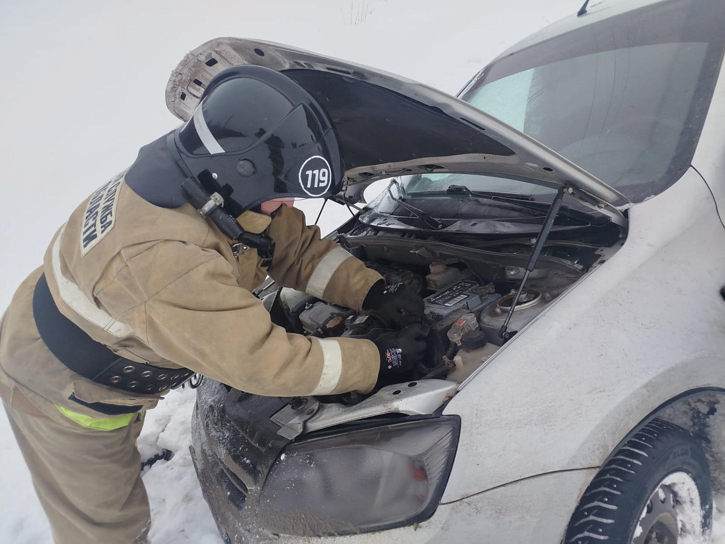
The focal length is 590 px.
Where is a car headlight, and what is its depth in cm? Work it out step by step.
Position in the image: (360, 478)
Endpoints: (259, 510), (455, 451)
Size in the image = √((455 - 259)² + (510 - 451)²) = 205 px
Real size ≈ 34.2 cm
Distance from the camera = focal length × real size / size in the image = 590 × 34.2 / 205 = 98.4 cm
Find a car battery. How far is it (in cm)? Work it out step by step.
Position in the image: (454, 299)
Endpoints: (426, 309), (480, 290)
Size in the image = √((480 - 426)² + (309 - 290)²) = 57 px
Real size ≈ 12.8 cm
Distance from the camera = focal length × real size / size in the image = 590 × 12.8 / 57 = 132.5 cm
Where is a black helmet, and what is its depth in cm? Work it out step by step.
Position in the image: (258, 140)
Endpoints: (184, 123), (340, 161)
Size in the image = √((340 - 184)² + (161 - 123)²) = 161 px
Real size ≈ 29.2 cm
Distance from the camera = focal length × real size / size in the image = 590 × 29.2 / 161 = 107.0 cm
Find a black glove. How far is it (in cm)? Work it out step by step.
Position in the image: (395, 304)
Endpoints: (367, 294), (424, 313)
Size in the image = √((424 - 367)² + (313 - 294)²) = 60 px
Real size ≈ 13.5 cm
Distance from the camera = focal length × real size / size in the image = 590 × 13.5 / 60 = 132.8 cm
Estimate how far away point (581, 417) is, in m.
0.961
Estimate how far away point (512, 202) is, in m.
1.361
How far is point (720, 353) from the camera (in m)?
1.082
